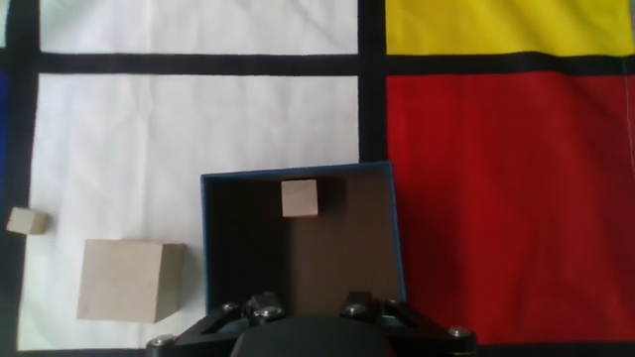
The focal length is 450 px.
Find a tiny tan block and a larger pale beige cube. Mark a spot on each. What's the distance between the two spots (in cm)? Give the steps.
Tiny tan block: at (299, 188), depth ~ 37.3 cm
Larger pale beige cube: at (131, 271), depth ~ 33.5 cm
Difference in the image plane ~ 13.7 cm
Depth difference = 37.3 - 33.5 = 3.8 cm
Distance = sqrt(difference in the image plane**2 + depth difference**2) = sqrt(13.7**2 + 3.8**2) = 14.2 cm
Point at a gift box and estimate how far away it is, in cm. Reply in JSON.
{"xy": [292, 248], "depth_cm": 39.4}
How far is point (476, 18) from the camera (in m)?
0.43
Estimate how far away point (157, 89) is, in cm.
41.4
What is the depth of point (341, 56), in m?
0.42
